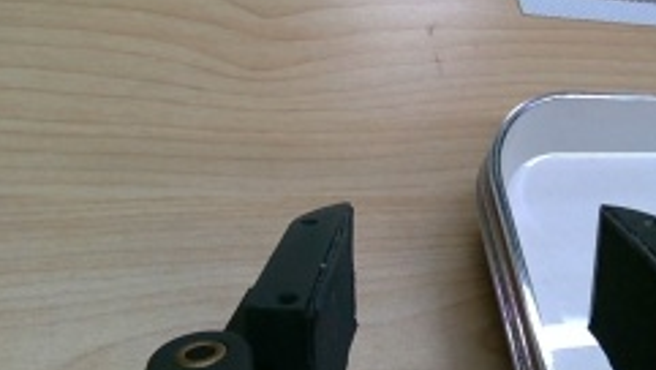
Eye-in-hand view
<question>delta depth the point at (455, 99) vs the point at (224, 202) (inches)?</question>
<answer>~1.2 in</answer>
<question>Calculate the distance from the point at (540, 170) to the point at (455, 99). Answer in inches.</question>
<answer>~1.5 in</answer>
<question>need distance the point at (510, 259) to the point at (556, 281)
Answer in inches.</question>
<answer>~1.5 in</answer>
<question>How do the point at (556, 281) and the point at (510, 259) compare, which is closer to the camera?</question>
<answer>The point at (510, 259)</answer>
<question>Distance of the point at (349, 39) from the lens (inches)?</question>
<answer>~8.1 in</answer>
